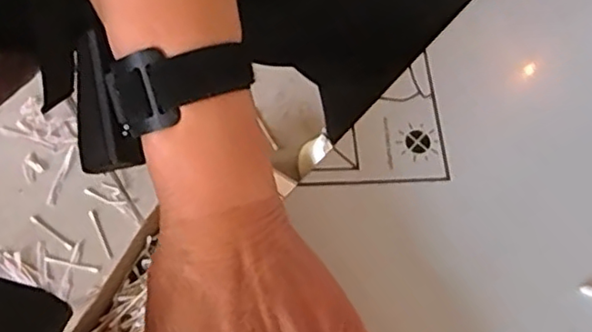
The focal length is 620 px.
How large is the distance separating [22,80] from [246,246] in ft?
0.76

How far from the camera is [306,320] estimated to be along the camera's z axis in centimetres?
27.5

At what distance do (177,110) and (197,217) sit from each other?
48 millimetres

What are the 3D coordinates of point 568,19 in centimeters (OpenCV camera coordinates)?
(16.6, -9.0, 39.3)

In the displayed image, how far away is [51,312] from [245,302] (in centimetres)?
8.4

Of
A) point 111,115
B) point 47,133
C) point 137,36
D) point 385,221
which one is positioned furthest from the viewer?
point 47,133

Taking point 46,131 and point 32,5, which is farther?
point 46,131

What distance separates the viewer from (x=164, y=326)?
0.27m

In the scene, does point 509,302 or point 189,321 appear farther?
point 509,302

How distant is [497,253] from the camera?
0.34 metres

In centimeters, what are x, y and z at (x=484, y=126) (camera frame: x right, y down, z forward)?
(10.6, -2.3, 36.3)

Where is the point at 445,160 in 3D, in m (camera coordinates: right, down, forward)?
(0.082, -0.003, 0.354)

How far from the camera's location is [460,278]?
1.084 ft

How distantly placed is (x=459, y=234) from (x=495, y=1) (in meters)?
0.15

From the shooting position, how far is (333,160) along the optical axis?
0.35 m

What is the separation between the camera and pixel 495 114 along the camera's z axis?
36.6cm

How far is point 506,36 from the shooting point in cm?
38.4

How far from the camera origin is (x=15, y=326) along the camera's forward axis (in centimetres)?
25.4

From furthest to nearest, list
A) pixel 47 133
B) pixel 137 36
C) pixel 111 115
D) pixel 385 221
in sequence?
pixel 47 133
pixel 385 221
pixel 111 115
pixel 137 36

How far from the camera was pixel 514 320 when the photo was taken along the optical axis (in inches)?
12.72

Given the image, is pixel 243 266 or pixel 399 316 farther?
pixel 399 316

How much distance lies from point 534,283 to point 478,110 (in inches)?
3.93

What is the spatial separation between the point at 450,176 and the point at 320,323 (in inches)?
4.81
